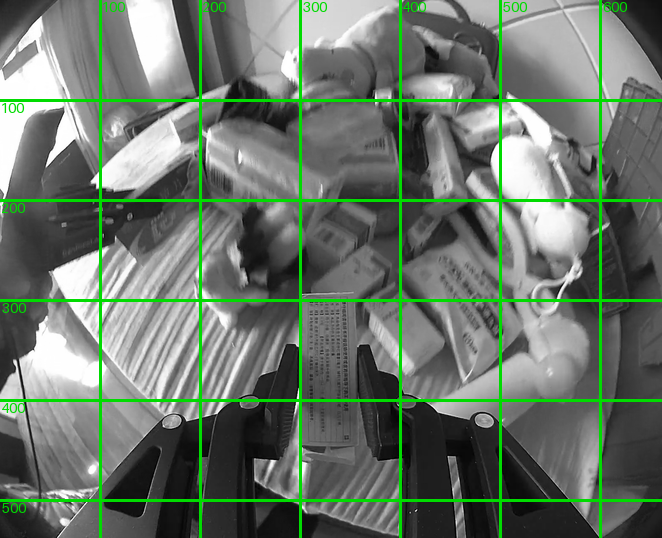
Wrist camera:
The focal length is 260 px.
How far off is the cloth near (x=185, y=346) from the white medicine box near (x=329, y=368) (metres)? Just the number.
0.166

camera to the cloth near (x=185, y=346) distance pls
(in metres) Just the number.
0.204

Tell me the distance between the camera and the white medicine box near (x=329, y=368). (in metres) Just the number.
0.107

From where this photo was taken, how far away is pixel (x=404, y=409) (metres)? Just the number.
0.069

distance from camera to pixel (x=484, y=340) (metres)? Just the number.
0.163

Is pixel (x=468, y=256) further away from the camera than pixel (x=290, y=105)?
no

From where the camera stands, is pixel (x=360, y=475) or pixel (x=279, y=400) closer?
pixel (x=279, y=400)

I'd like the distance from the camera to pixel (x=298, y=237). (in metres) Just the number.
0.177

